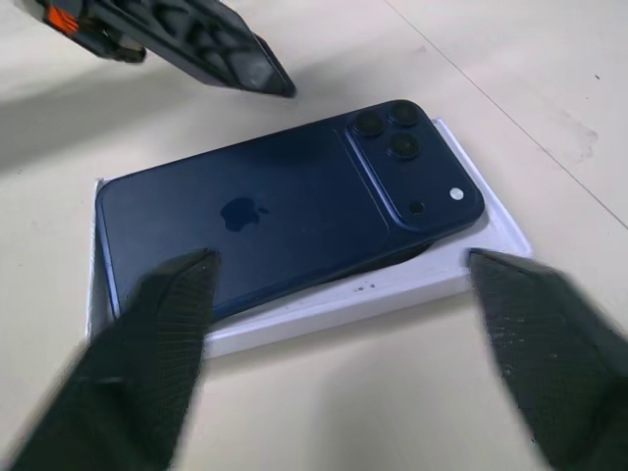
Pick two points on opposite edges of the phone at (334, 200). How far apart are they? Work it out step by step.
Actual size ≈ 16.3 cm
Edge pixels: (107, 266), (459, 164)
Size in the image = sqrt((459 - 107)^2 + (266 - 164)^2) = 366 px
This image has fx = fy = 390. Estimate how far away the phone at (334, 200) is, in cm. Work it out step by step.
Distance = focal length * actual size / size in the image = 390 * 16.3 / 366 = 17.4 cm
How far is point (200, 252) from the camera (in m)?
0.093
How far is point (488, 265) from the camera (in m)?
0.090
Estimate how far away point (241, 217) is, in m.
0.167
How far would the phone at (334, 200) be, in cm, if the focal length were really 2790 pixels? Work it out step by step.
Distance = focal length * actual size / size in the image = 2790 * 16.3 / 366 = 124.3 cm
